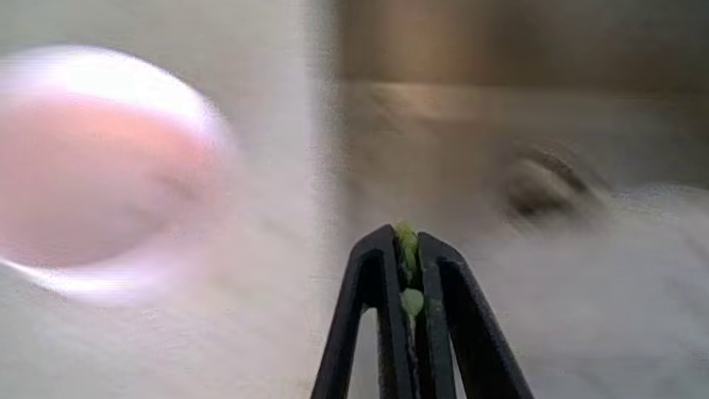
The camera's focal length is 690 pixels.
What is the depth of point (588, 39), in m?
0.661
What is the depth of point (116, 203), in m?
0.350
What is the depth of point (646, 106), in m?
0.738
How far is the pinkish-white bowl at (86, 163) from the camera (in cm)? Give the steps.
Actual size ≈ 12.7 cm
Edges: (26, 275), (143, 60)
Apparent size = √((143 - 26)² + (275 - 60)²) = 245 px
Depth = focal length · actual size / apparent size = 690 · 12.7 / 245 = 35.8 cm
